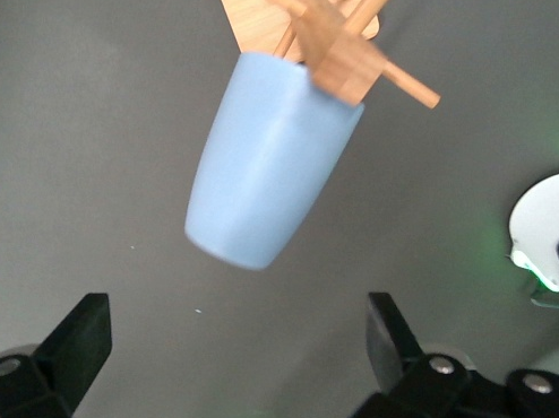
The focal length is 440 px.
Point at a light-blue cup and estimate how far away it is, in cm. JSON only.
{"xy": [280, 136], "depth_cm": 21.7}
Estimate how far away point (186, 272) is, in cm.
67.4
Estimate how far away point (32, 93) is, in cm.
55.2
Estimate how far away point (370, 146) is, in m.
0.57
